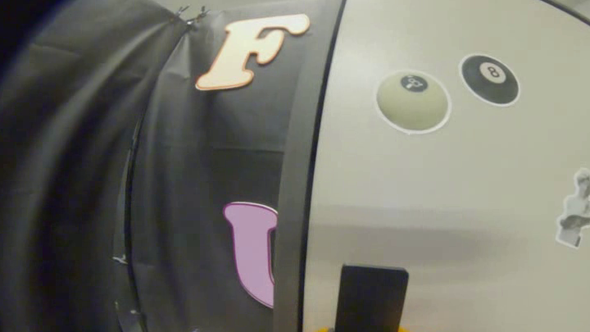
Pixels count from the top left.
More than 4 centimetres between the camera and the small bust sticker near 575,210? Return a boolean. True
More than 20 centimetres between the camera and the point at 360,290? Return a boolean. False
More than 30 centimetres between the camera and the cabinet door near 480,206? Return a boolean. False
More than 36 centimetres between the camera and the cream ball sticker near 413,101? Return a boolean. False
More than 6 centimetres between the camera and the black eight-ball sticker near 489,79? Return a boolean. True
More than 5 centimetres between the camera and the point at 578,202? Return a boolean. True
